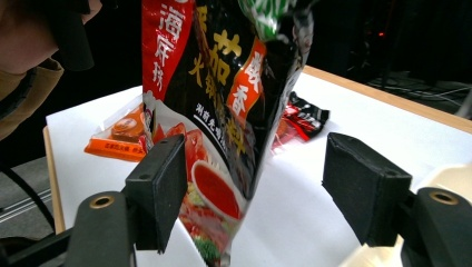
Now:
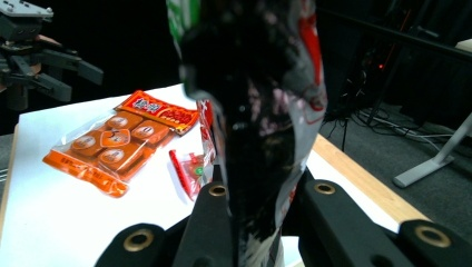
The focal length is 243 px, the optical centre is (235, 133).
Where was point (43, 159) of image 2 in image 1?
[85, 150]
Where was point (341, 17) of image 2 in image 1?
out of view
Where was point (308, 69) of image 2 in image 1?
on the gripper
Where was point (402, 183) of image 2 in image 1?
hidden
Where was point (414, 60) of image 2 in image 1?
[415, 21]
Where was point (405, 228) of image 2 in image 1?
on the gripper
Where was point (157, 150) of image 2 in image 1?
hidden
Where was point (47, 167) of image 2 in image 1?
[91, 156]
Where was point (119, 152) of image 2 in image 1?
hidden
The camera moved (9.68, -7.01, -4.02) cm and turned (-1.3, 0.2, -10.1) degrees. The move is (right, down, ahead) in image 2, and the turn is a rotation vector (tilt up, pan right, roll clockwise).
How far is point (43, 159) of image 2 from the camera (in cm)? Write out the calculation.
In image 1: (85, 150)
Lens distortion: small
Without the rotation = (85, 150) rotated by (1.3, -0.2, 10.1) degrees = (84, 118)
Shift in x = 84 - 43 = 41 px
Pixels from centre = 84 - 235 = -151 px
Depth = (focal length * move right - pixels from centre * move ahead) / shift = (243 * 9.68 - (-151) * (-4.02)) / 41 = (2352.24 - 607.02) / 41 = 1745.22 / 41 = 42.6 cm
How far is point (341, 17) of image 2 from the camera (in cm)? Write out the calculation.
In image 1: out of view, so can't triangulate
Depth by eye ≈ 112.6 cm
